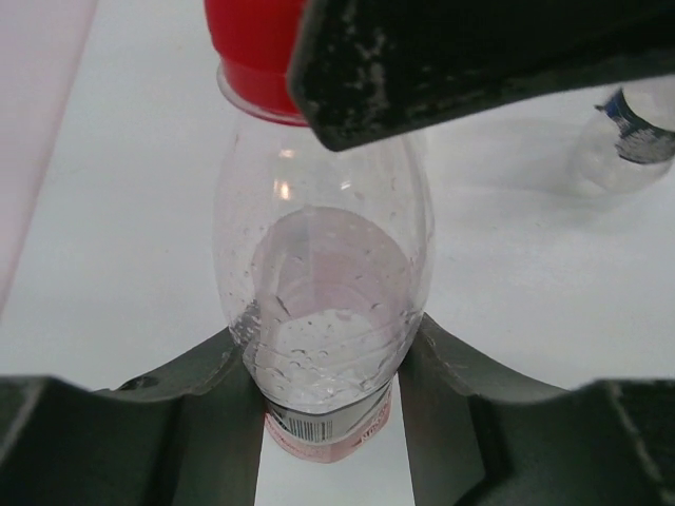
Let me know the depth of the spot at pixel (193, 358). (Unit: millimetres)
Roughly 90 mm
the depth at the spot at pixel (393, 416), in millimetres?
Roughly 333 mm
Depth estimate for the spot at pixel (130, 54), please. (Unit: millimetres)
Roughly 545 mm
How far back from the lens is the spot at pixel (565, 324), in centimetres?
Roughly 30.8 cm
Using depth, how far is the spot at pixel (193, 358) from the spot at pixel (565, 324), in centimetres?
Roughly 29.9 cm
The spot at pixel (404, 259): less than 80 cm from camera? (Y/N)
Y
